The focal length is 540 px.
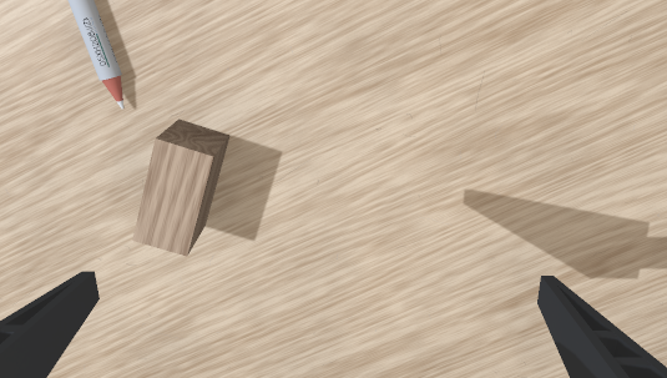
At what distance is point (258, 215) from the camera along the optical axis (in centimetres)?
29.3

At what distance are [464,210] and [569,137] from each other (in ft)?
0.21

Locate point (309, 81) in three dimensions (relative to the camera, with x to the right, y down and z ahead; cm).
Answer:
(-1.1, -5.3, 26.6)

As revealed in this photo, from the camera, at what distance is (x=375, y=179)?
0.929 feet

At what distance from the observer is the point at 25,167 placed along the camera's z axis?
288 mm

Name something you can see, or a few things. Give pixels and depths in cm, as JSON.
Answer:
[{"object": "block", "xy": [180, 186], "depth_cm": 25.1}]

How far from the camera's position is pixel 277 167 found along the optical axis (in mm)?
283

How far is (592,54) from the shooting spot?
25.5 centimetres

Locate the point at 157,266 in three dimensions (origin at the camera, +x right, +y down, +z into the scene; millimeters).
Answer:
(-97, 42, 307)

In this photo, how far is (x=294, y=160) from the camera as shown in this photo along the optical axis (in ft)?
0.92

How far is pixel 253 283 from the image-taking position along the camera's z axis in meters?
0.31

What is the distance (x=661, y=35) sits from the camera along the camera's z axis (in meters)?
0.25
